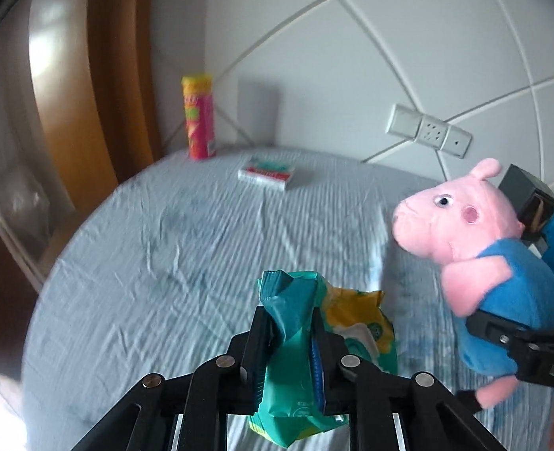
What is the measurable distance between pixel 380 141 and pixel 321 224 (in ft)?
1.080

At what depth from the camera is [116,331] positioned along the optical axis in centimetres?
25.3

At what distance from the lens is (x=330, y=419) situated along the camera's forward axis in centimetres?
8.6

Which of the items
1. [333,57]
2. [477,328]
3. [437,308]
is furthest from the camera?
[333,57]

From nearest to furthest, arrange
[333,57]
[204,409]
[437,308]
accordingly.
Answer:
[204,409]
[437,308]
[333,57]

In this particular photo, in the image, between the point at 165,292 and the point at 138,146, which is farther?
the point at 138,146

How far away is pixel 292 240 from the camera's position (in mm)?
387

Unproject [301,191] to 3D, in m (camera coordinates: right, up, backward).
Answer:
(0.048, 0.068, -0.484)

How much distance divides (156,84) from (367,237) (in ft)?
2.130

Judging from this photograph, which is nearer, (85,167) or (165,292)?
(165,292)

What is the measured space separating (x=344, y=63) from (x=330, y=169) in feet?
0.861

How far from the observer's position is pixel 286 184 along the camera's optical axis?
483mm

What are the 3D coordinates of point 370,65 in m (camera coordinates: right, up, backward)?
(0.206, 0.375, -0.447)

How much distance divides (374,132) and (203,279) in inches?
20.63

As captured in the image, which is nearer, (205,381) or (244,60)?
(205,381)

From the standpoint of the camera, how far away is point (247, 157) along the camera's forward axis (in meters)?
0.576

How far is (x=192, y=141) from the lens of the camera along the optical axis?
51.9 centimetres

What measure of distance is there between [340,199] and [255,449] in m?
0.440

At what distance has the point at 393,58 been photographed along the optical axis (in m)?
0.419

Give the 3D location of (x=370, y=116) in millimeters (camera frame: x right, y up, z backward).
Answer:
(226, 275, -533)

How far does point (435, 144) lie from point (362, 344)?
63.0cm

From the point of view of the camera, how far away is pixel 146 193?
46.0cm

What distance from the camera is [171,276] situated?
1.068 feet
